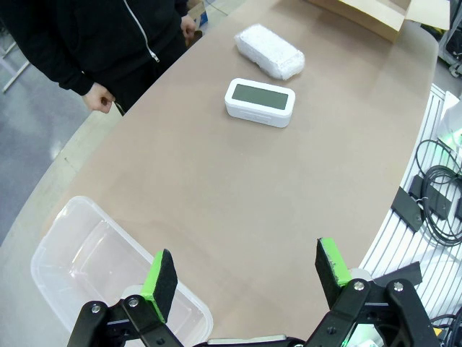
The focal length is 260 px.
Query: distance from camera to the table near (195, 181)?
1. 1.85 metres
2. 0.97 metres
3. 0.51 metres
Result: 3.
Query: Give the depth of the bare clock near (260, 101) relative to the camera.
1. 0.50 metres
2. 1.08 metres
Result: 1.
